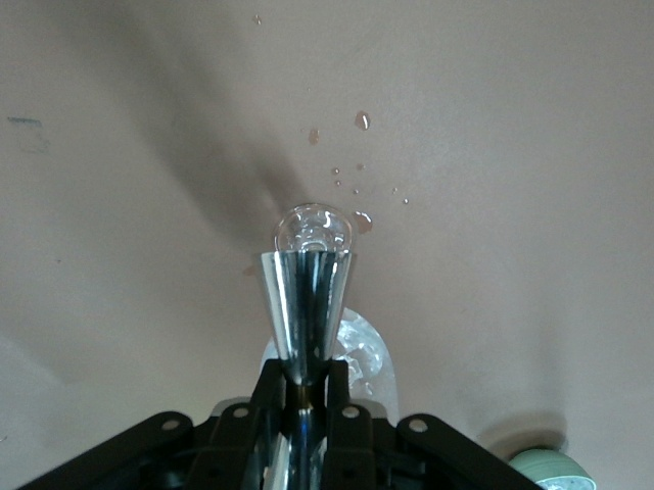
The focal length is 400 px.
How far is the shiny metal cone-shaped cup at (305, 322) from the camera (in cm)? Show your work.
Real span: about 4.9 cm
Opposite edges: (305, 251), (305, 385)
Apparent span = 385 - 251 = 134 px
Distance = focal length * real span / apparent span = 400 * 4.9 / 134 = 14.6 cm
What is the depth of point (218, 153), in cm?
29.2
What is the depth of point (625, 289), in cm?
41.0
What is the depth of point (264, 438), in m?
0.121
